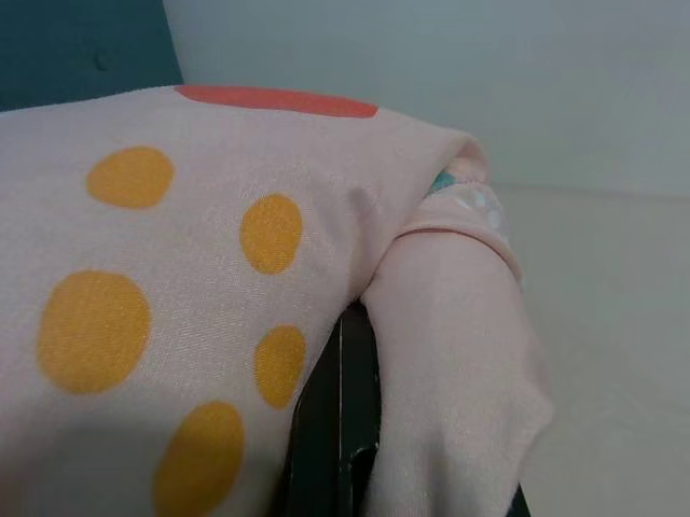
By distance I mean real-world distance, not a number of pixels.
A straight line from pixel (451, 407) to pixel (173, 49) would be 860 mm long.
Of pixel (193, 309) and pixel (173, 49), the lower depth value goes to pixel (193, 309).
Taking depth into account, pixel (177, 145) and pixel (23, 192) are 23 mm apart.
The distance between the lens and pixel (451, 407) is 63 mm.
